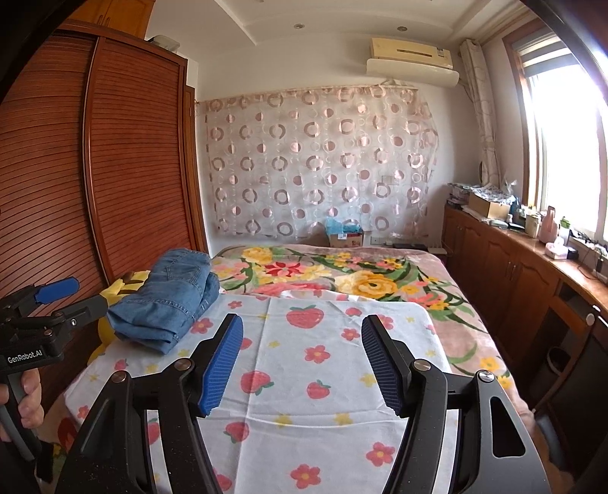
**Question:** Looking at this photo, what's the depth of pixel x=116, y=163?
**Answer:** 0.74 m

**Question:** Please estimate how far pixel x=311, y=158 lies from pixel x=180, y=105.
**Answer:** 1.23 m

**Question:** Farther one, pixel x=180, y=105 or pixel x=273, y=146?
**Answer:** pixel x=273, y=146

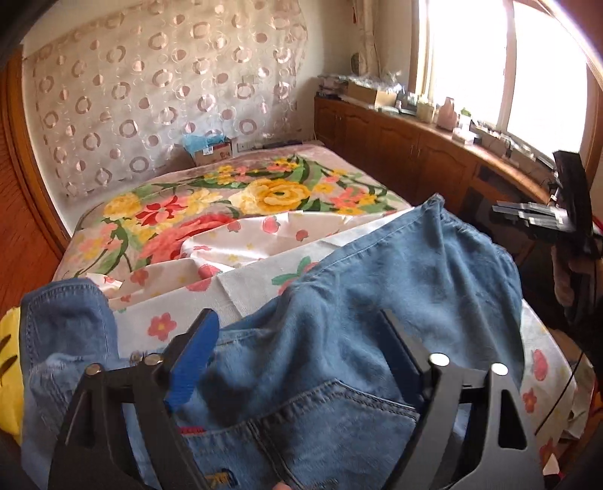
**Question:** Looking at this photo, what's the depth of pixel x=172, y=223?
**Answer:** 0.77 m

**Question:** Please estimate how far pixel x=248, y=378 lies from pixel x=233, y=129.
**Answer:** 1.85 m

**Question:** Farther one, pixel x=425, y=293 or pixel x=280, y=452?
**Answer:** pixel x=425, y=293

